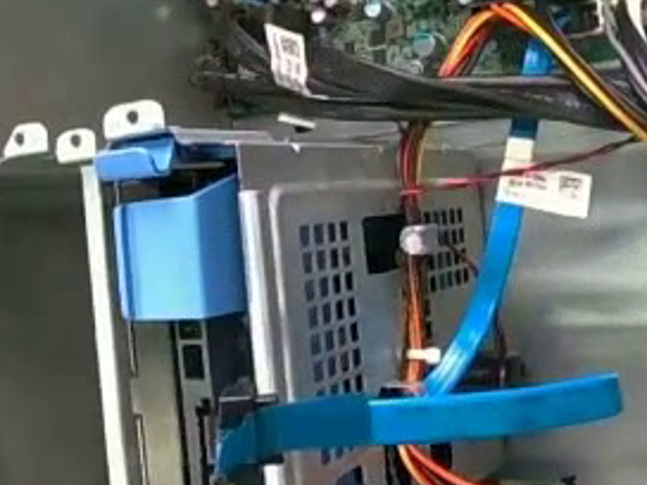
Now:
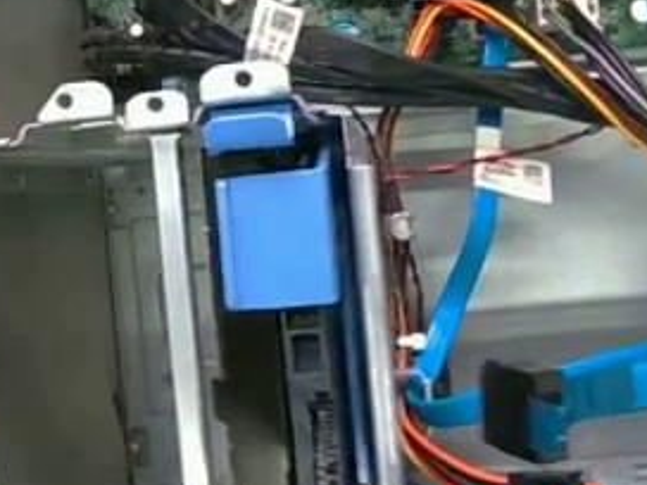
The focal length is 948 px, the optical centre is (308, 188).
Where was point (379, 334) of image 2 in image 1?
[267, 348]
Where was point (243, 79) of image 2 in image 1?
[132, 117]
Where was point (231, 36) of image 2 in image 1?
[262, 61]
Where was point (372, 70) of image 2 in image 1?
[375, 87]
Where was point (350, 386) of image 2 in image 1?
[238, 395]
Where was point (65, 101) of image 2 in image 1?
[19, 138]
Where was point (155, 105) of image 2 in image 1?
[76, 141]
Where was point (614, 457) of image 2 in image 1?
out of view
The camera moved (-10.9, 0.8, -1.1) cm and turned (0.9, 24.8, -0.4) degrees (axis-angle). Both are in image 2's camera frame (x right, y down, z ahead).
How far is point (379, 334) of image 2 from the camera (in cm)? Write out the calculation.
In image 1: (267, 348)
Lens distortion: small
Without the rotation = (267, 348) rotated by (-0.9, -24.8, 0.4) degrees = (-183, 383)
Shift in x = -183 - 379 = -562 px
Pixels from centre = -183 - 308 = -491 px
Depth = (focal length * move right - pixels from centre * move ahead) / shift = (948 * (-10.9) - (-491) * (-1.1)) / (-562) = (-10333.2 - 540.1) / (-562) = -10873.3 / (-562) = 19.3 cm
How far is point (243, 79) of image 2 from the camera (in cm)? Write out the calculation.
In image 1: (132, 117)
Lens distortion: small
Without the rotation = (132, 117) rotated by (-0.9, -24.8, 0.4) degrees = (-362, 116)
Shift in x = -362 - 243 = -605 px
Pixels from centre = -362 - 308 = -670 px
Depth = (focal length * move right - pixels from centre * move ahead) / shift = (948 * (-10.9) - (-670) * (-1.1)) / (-605) = (-10333.2 - 737) / (-605) = -11070.2 / (-605) = 18.3 cm
